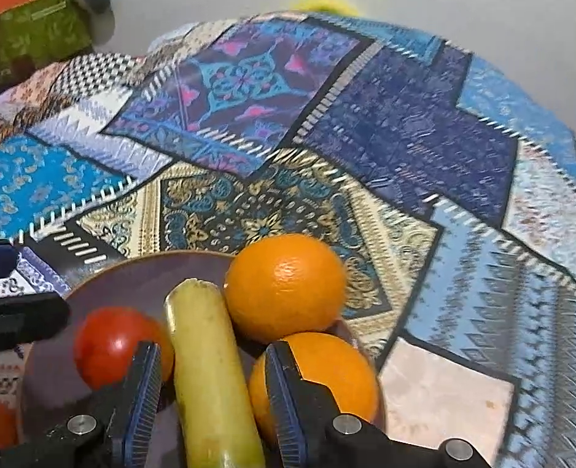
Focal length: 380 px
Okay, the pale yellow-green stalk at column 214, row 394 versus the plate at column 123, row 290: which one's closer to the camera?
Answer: pale yellow-green stalk
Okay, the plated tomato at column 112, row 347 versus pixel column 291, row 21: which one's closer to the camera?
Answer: plated tomato at column 112, row 347
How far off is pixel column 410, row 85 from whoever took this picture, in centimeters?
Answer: 41.1
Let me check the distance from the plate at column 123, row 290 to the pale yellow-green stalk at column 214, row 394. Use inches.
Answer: 3.6
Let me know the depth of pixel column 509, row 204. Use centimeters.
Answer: 32.1
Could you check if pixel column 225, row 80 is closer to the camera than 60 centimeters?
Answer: Yep
